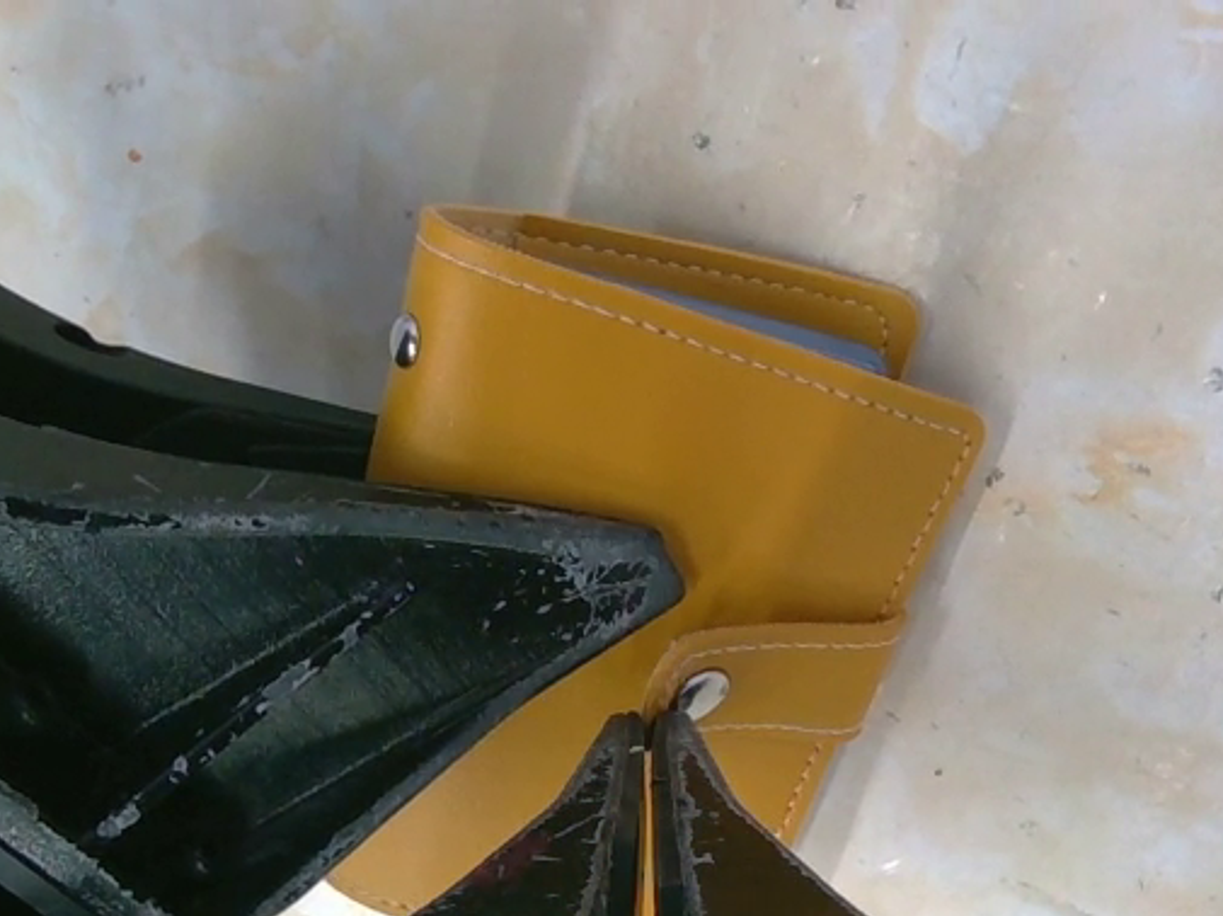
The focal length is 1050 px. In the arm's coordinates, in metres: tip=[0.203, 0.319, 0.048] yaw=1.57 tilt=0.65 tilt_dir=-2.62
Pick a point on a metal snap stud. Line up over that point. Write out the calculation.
Metal snap stud: at (703, 691)
Where the gripper would land: (724, 651)
Gap right in the image ≈ 0.007 m
Gap up in the image ≈ 0.006 m (as if seen from straight overhead; perspective puts the point's pixel below the landing spot)
Image right, in the arm's axes = (cos(yaw), sin(yaw)) = (cos(1.57), sin(1.57)) = (0.001, 1.000)
Image up, in the arm's axes = (-sin(yaw), cos(yaw)) = (-1.000, 0.001)
Move = gap right × image right + gap up × image up = 0.007 × (0.001, 1.000) + 0.006 × (-1.000, 0.001) = (-0.006, 0.007) m
Goal = tip + move = (0.203, 0.319) + (-0.006, 0.007) = (0.197, 0.326) m
Distance to move = √((-0.006)² + 0.007²) = 0.009 m
Already lined up (within 0.02 m)? 0.009 < 0.02, so yes
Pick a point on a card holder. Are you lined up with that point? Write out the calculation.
Card holder: at (645, 381)
Where the gripper would land: (724, 651)
Gap right in the image ≈ 0.000 m
Gap up in the image ≈ 0.049 m
Image right, in the arm's axes = (cos(yaw), sin(yaw)) = (cos(1.57), sin(1.57)) = (0.001, 1.000)
Image up, in the arm's axes = (-sin(yaw), cos(yaw)) = (-1.000, 0.001)
Move = gap right × image right + gap up × image up = 0.000 × (0.001, 1.000) + 0.049 × (-1.000, 0.001) = (-0.049, 0.000) m
Goal = tip + move = (0.203, 0.319) + (-0.049, 0.000) = (0.154, 0.319) m
Distance to move = √((-0.049)² + 0.000²) = 0.049 m
Lined up (within 0.02 m)? 0.049 ≥ 0.02, so no
